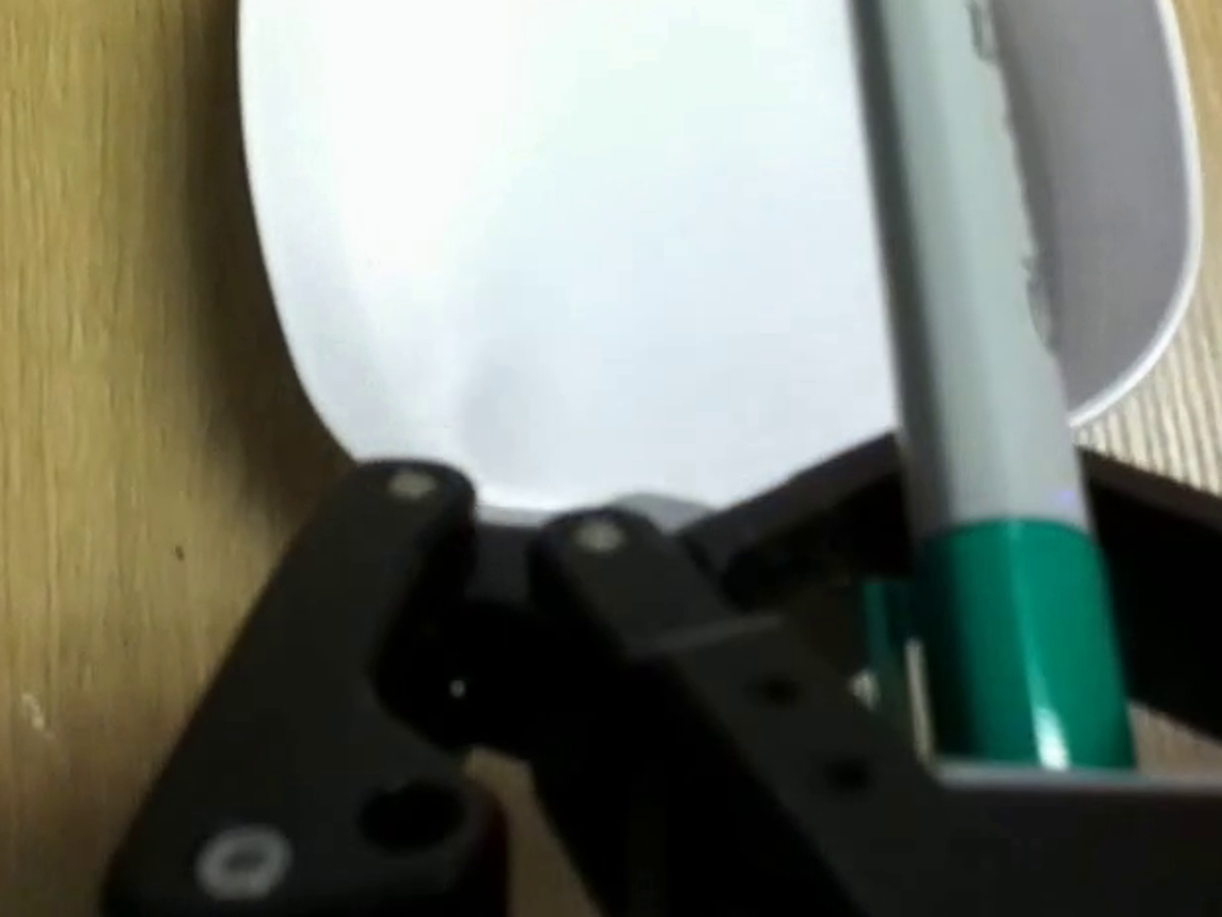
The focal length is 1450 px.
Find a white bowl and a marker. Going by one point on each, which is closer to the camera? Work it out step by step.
White bowl: pixel (558, 172), depth ≈ 33.5 cm
Marker: pixel (1021, 669), depth ≈ 12.0 cm
Comparison: 12.0 < 33.5
Closer: marker
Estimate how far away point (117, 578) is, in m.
0.307
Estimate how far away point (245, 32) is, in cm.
27.6
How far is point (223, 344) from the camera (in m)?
0.323
